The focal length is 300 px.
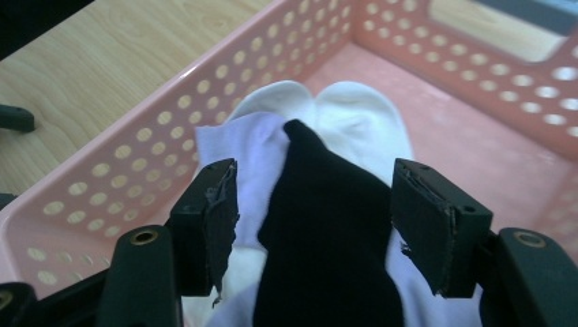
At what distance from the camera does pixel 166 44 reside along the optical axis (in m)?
0.303

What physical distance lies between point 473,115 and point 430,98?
0.110 ft

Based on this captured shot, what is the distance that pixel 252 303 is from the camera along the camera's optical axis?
0.172m

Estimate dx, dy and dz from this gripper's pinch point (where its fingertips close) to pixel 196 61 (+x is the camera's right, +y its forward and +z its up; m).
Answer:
(-0.061, 0.058, 0.067)

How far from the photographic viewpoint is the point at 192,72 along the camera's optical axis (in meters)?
0.169

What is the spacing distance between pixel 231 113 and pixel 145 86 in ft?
0.410

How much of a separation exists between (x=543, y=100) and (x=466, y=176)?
6.5 cm

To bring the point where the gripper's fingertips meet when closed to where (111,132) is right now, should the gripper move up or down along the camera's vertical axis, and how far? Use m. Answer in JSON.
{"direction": "up", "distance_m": 0.025}

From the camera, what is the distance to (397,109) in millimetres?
233

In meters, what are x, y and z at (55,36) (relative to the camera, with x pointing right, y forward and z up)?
(-0.263, 0.332, 0.145)

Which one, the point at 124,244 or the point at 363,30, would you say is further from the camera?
the point at 363,30

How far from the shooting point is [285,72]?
0.229 meters

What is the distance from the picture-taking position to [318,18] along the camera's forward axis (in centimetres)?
21.9

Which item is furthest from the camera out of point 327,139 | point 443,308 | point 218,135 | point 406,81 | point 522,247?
point 406,81

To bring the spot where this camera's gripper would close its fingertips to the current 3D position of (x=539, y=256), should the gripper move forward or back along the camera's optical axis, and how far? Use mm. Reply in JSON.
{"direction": "back", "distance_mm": 53}

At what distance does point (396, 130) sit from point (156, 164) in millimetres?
168

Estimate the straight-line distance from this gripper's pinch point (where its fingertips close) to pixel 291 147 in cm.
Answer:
9.8

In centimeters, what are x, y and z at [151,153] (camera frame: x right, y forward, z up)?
(-8.3, 18.1, 0.7)

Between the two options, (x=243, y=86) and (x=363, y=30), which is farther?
(x=363, y=30)

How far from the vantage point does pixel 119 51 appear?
30.8 centimetres

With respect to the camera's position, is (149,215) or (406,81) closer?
(149,215)

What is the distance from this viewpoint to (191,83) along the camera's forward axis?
0.172 metres

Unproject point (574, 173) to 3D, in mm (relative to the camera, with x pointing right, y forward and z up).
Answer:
(190, 195, -6)

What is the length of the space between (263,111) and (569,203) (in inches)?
7.85

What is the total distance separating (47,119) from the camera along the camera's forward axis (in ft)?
0.918

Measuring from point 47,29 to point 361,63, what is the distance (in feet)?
1.262

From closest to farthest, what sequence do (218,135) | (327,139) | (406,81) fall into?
(218,135)
(327,139)
(406,81)
